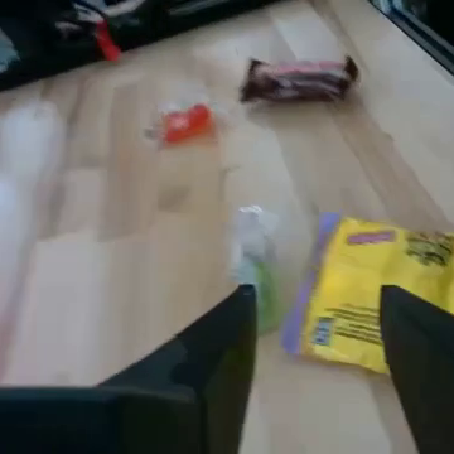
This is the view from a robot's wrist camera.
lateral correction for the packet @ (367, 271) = Right
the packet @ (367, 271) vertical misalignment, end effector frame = 27 mm down
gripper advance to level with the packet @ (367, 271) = 75 mm
